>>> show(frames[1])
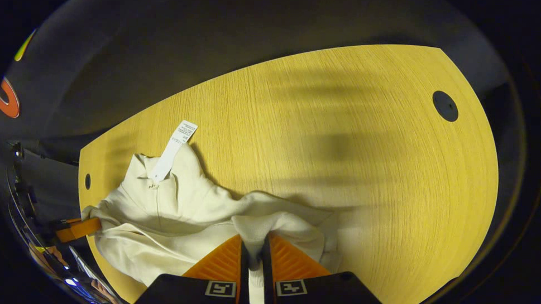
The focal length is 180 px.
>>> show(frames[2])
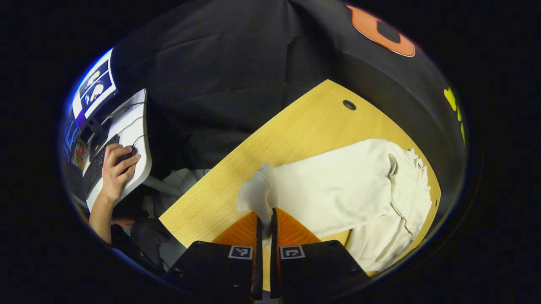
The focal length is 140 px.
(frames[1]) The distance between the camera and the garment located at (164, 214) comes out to 23 centimetres.
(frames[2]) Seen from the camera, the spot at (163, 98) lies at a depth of 46 centimetres.
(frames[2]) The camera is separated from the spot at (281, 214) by 12 centimetres.
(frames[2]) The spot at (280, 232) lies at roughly 9 centimetres from the camera.
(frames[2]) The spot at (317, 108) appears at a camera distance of 33 centimetres.
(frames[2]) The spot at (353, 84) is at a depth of 41 centimetres.
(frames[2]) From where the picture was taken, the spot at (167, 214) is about 17 centimetres away.
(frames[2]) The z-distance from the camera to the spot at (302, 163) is 23 centimetres.
